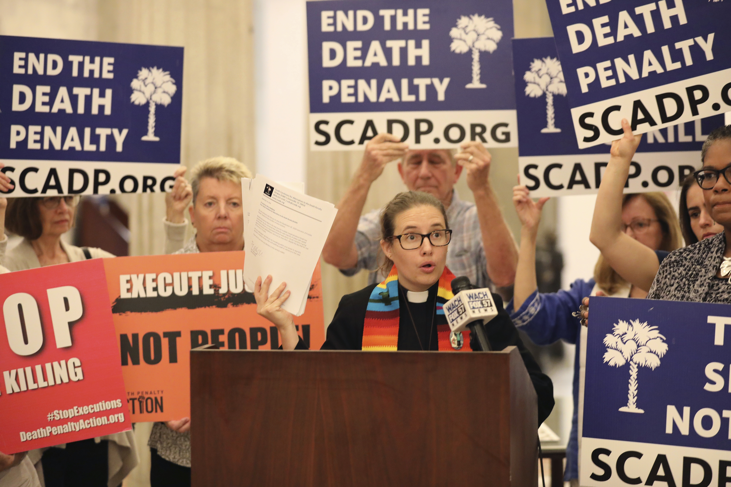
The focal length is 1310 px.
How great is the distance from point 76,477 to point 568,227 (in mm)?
5206

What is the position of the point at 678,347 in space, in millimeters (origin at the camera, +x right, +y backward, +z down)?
(720, -3010, 238)

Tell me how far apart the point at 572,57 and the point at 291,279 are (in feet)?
5.18

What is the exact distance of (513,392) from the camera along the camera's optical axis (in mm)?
2434

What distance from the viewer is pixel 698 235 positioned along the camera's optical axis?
14.5ft

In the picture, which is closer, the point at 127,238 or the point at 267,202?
the point at 267,202

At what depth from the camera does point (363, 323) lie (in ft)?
12.2

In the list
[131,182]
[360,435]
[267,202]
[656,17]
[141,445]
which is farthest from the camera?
[141,445]

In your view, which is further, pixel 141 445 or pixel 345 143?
pixel 141 445

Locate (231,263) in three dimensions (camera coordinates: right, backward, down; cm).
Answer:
(-49, -478, 7)

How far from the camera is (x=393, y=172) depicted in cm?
938

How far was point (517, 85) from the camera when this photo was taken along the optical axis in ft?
17.4

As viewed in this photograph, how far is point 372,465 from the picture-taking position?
2.44 m

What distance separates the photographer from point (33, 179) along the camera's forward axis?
17.4 ft

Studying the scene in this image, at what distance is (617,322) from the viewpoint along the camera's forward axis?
10.3 feet

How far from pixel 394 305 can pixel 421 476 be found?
1.33m

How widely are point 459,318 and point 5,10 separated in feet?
25.4

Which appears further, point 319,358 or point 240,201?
point 240,201

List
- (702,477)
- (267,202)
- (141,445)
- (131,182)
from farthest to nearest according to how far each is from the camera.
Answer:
1. (141,445)
2. (131,182)
3. (267,202)
4. (702,477)

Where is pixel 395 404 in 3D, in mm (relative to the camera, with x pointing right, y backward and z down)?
(56, -2451, 301)

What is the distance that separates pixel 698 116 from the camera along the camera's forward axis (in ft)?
14.2

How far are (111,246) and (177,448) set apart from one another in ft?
17.3

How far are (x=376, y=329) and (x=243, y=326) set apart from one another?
115 cm
